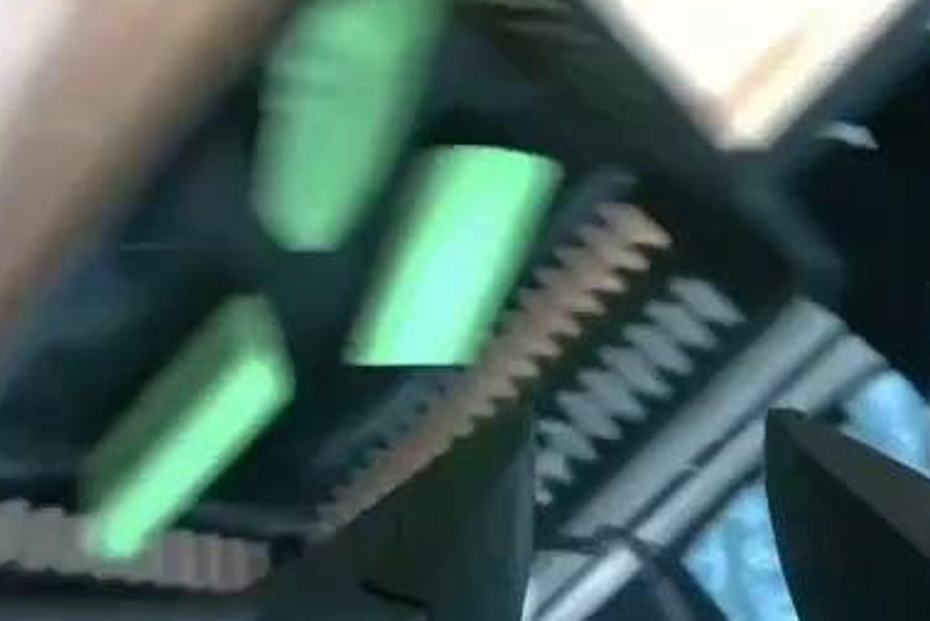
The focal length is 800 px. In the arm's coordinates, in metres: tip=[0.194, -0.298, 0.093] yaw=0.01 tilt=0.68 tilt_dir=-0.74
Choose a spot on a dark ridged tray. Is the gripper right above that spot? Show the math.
Dark ridged tray: at (597, 330)
Spot straight below the gripper: (453, 187)
Error right in the image ≈ 0.023 m
Error up in the image ≈ -0.037 m
Image right, in the arm's axes = (cos(yaw), sin(yaw)) = (cos(0.01), sin(0.01)) = (1.000, 0.010)
Image up, in the arm's axes = (-sin(yaw), cos(yaw)) = (-0.010, 1.000)
Move = error right × image right + error up × image up = 0.023 × (1.000, 0.010) + (-0.037) × (-0.010, 1.000) = (0.023, -0.037) m
New position = tip + move = (0.194, -0.298) + (0.023, -0.037) = (0.217, -0.335) m
Length of the move = √(0.023² + (-0.037)²) = 0.044 m
Lined up (within 0.02 m)? 0.044 ≥ 0.02, so no
